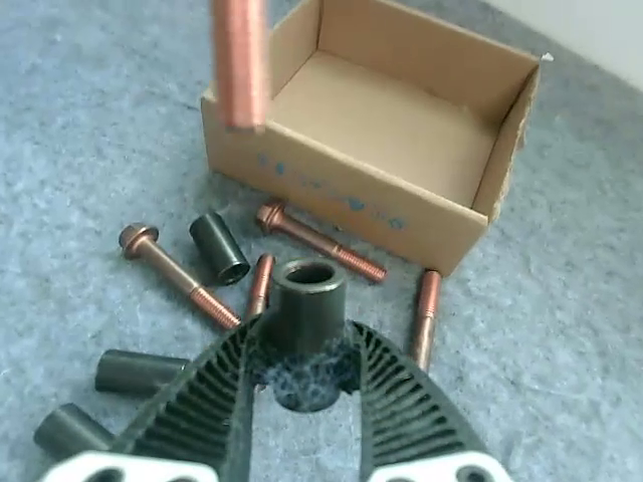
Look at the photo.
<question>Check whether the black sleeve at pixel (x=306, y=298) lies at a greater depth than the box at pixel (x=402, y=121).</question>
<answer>no</answer>
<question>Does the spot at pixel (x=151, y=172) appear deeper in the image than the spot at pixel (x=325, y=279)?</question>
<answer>yes</answer>
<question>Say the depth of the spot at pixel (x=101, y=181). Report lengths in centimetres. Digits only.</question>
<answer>25.4</answer>
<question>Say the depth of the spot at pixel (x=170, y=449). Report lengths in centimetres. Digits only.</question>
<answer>7.9</answer>
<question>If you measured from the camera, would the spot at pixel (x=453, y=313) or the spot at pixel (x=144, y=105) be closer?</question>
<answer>spot at pixel (x=453, y=313)</answer>
